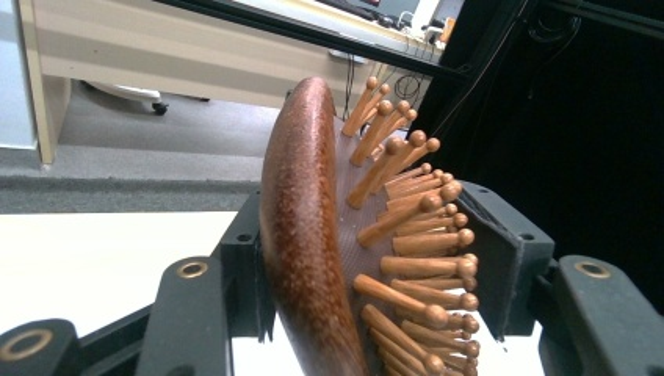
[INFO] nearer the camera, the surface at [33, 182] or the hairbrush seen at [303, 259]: the hairbrush seen at [303, 259]
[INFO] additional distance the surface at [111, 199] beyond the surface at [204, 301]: 1.10 m
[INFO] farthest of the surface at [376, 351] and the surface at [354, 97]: the surface at [354, 97]
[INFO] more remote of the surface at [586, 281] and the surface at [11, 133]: the surface at [11, 133]
